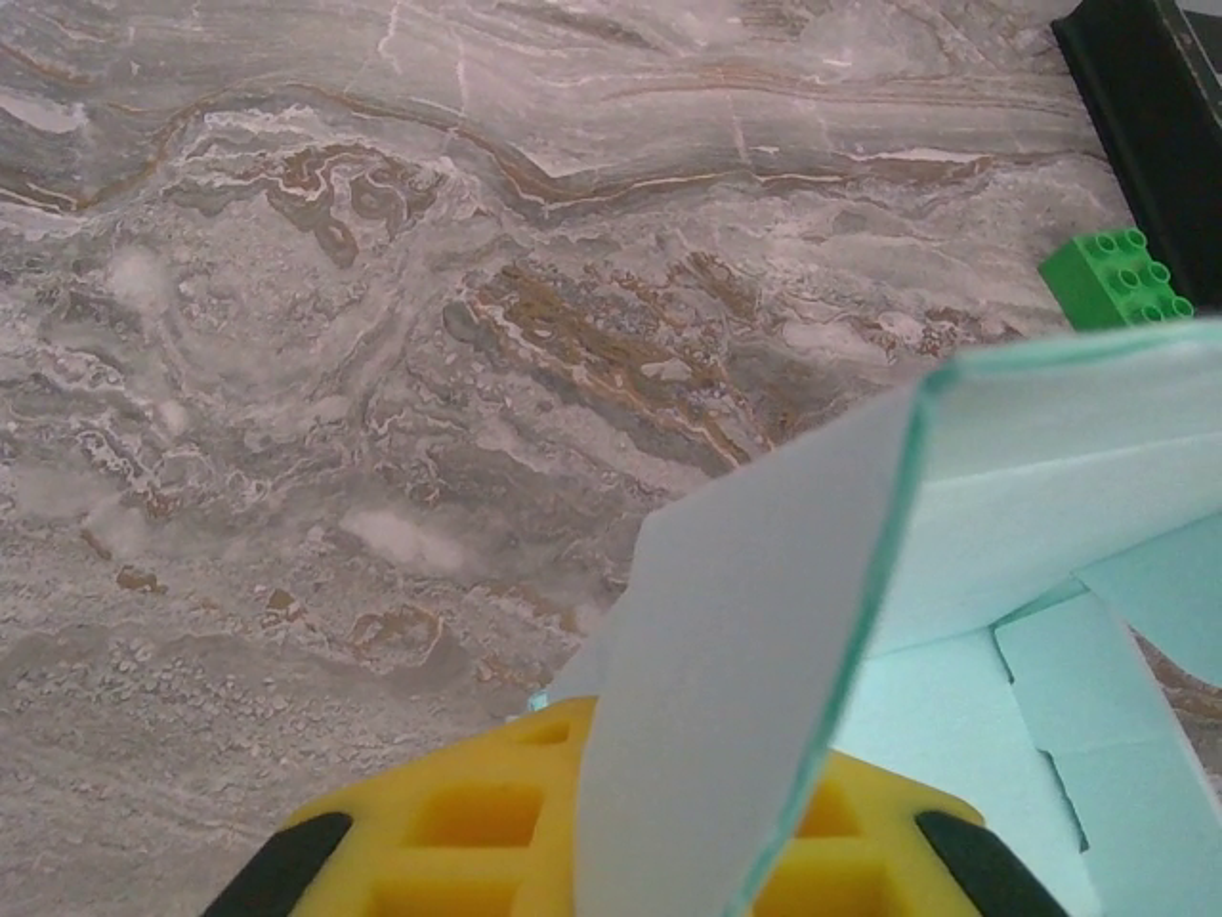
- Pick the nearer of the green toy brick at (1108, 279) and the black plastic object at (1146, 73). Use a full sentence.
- Of the two, the green toy brick at (1108, 279) and the black plastic object at (1146, 73), the one nearest the camera is the green toy brick.
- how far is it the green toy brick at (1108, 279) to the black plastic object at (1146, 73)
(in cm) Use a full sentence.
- The real-world distance between the green toy brick at (1108, 279) and the black plastic object at (1146, 73) is approximately 12.3 cm.
